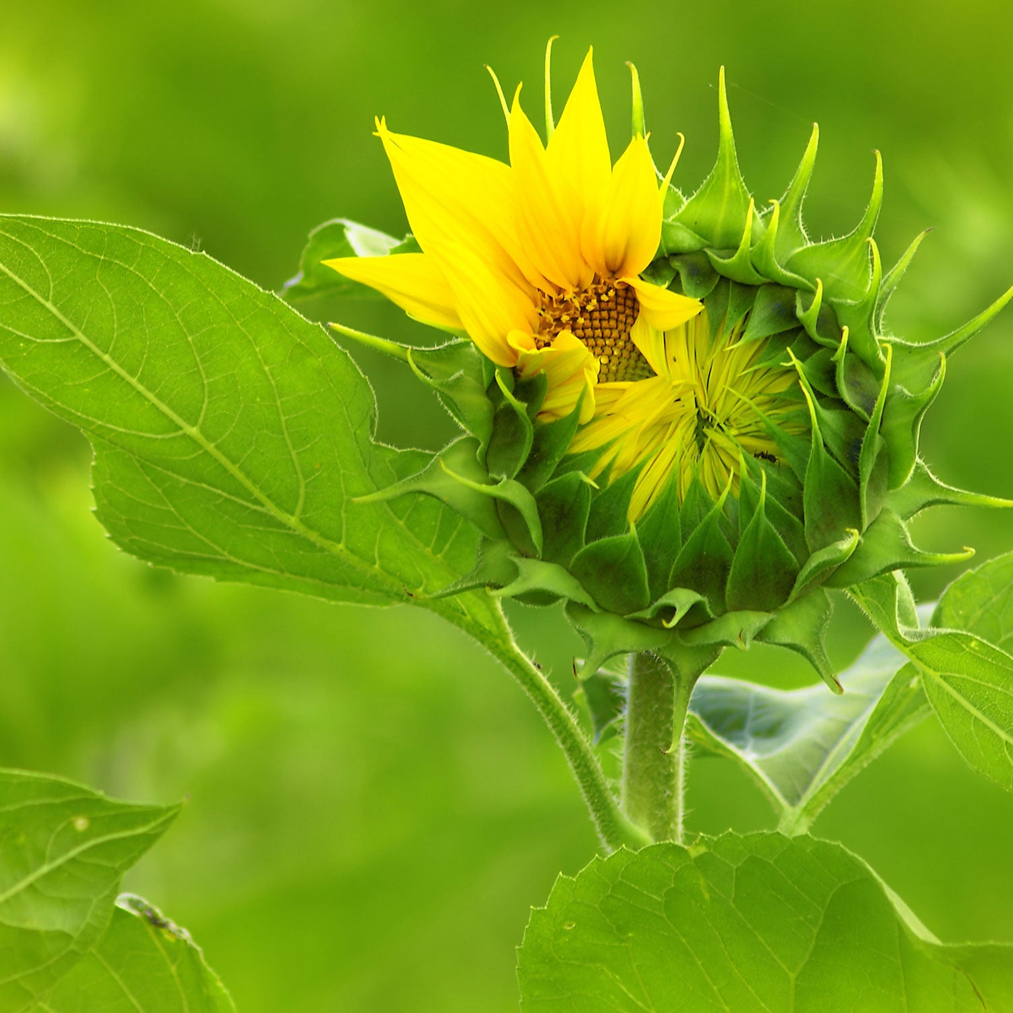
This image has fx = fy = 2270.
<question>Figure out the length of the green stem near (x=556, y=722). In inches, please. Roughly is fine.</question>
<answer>close to 2 inches</answer>
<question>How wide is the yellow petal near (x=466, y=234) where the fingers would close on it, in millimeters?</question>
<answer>That'd be about 16 millimeters.</answer>
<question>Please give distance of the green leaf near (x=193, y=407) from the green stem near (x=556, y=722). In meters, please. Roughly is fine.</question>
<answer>Best guess: 0.09 meters.</answer>
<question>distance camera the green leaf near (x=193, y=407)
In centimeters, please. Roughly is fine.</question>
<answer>The green leaf near (x=193, y=407) sits about 40 centimeters away.</answer>
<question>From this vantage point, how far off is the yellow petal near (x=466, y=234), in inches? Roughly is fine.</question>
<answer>Roughly 15 inches from the viewpoint.</answer>
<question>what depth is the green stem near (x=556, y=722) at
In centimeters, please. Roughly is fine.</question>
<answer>It's roughly 42 centimeters from the lens.</answer>
